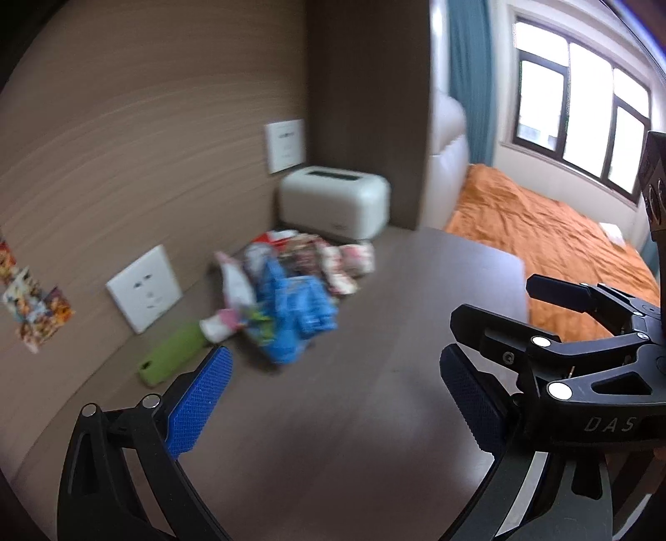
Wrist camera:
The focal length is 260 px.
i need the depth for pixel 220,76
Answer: About 23.2 centimetres from the camera.
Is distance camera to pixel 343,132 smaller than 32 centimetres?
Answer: No
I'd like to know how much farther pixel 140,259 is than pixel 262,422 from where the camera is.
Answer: I'd say 4.6 centimetres.
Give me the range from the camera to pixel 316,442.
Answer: 18.4 centimetres or so.
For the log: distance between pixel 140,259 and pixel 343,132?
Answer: About 37.4 centimetres apart.
